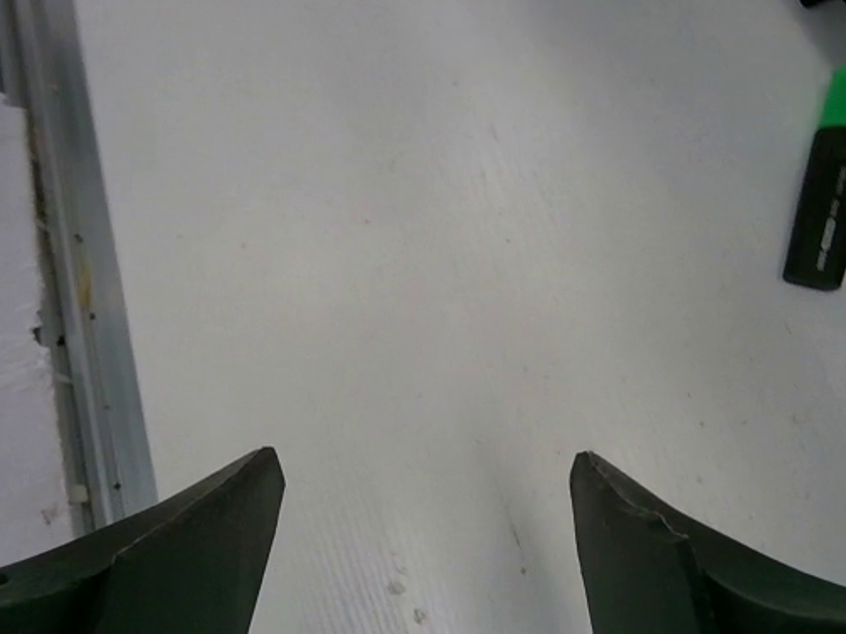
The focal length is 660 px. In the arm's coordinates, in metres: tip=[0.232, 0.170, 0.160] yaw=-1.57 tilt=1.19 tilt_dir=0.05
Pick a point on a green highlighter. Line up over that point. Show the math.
Green highlighter: pixel (843, 157)
Going straight down, the gripper lands at: (478, 531)
Offset right in the picture: about 0.163 m
Offset up in the picture: about 0.158 m
Picture right, in the arm's axes = (cos(yaw), sin(yaw)) = (cos(-1.57), sin(-1.57)) = (0.001, -1.000)
Picture up, in the arm's axes = (-sin(yaw), cos(yaw)) = (1.000, 0.001)
Move = offset right * picture right + offset up * picture up = 0.163 * (0.001, -1.000) + 0.158 * (1.000, 0.001) = (0.158, -0.163) m
Target = tip + move = (0.232, 0.170) + (0.158, -0.163) = (0.390, 0.007) m
Length of the move = sqrt(0.158^2 + (-0.163)^2) = 0.227 m
Lined up before the move (within 0.02 m)? 0.227 >= 0.02, so no
